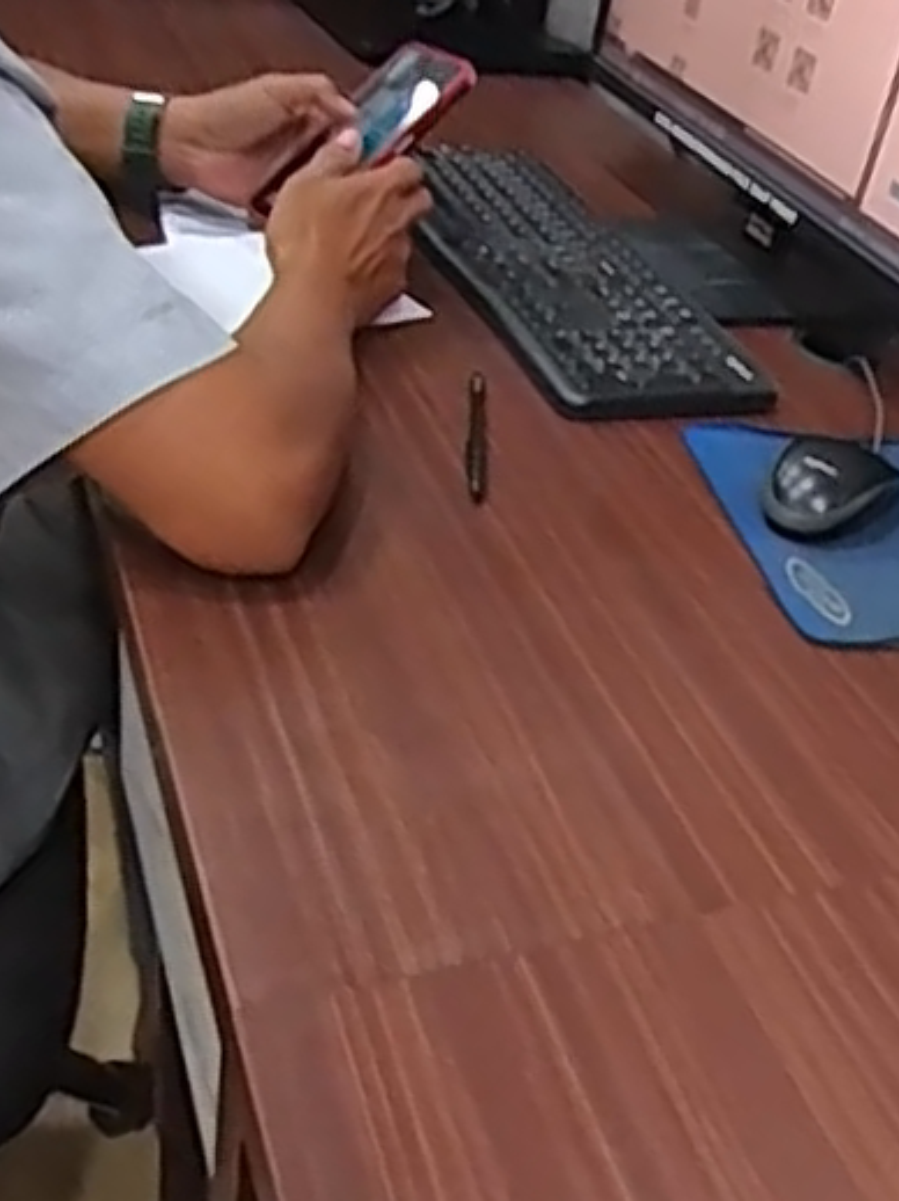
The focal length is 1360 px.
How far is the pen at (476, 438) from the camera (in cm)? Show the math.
Edges: (478, 371), (475, 503)
Physical size across the view ~ 7.5 cm
Size in the image = sqrt((478 - 475)**2 + (503 - 371)**2) = 132 px
Depth = focal length * physical size / size in the image = 1360 * 7.5 / 132 = 77.3 cm
